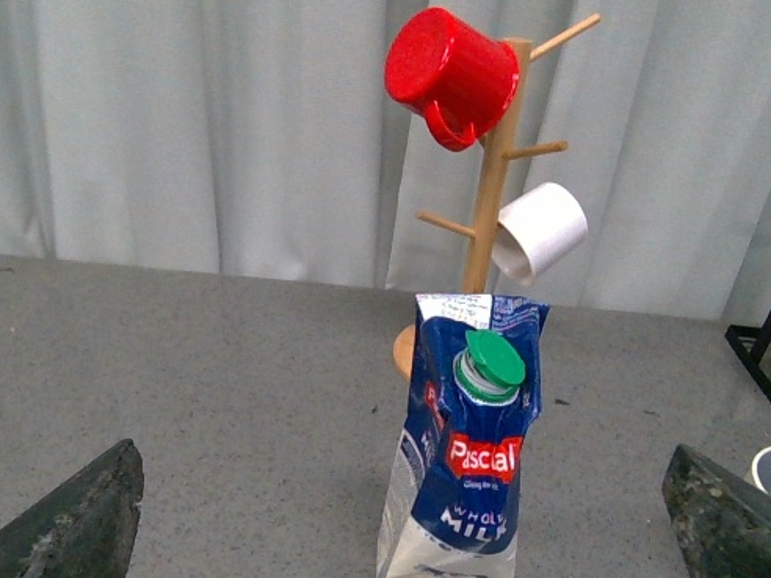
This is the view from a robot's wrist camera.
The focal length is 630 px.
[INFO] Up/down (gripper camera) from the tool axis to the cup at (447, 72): up
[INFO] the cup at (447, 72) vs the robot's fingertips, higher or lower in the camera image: higher
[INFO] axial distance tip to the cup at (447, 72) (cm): 36
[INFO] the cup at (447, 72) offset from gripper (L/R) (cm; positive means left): -6
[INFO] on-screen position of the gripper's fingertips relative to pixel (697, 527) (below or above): above
